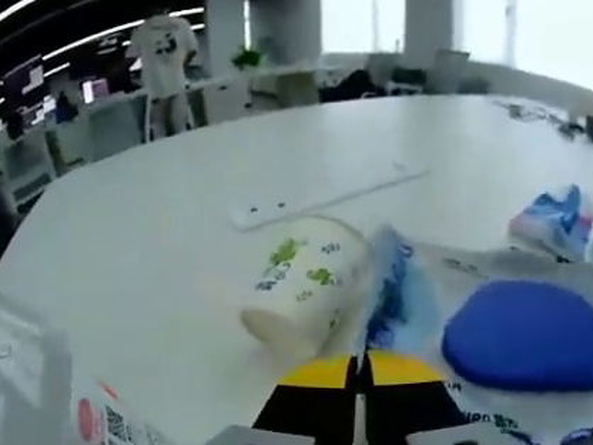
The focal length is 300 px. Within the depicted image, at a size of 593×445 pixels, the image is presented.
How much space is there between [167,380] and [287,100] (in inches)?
144.48

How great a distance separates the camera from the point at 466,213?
0.32 meters

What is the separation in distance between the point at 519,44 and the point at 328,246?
2.58 metres

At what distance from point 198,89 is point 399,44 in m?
2.13

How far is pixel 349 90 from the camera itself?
2.41 metres

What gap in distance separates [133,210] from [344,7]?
410.1cm

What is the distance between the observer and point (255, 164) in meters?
0.51

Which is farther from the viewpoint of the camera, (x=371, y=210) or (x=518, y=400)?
(x=371, y=210)

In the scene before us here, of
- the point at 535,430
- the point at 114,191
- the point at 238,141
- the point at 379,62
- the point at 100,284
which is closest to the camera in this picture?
the point at 535,430

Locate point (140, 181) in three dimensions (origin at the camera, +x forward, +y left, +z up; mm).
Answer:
(513, 296, 75)

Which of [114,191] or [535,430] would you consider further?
[114,191]

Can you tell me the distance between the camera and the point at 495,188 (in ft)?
1.19

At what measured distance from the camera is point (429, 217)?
31.6 cm

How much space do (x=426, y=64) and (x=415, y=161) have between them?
2.72 meters

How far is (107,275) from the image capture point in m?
0.28

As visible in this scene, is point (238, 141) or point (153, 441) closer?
point (153, 441)

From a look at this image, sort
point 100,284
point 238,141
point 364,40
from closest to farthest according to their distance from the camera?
point 100,284 < point 238,141 < point 364,40

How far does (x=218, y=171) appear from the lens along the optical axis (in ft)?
1.64

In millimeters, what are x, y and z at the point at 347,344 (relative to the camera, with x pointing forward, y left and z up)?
(186, -31, -80)

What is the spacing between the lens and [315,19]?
3897mm

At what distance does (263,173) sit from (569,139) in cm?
88.4

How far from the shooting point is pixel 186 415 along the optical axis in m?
0.16

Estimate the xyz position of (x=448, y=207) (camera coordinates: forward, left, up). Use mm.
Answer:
(330, -181, 19)
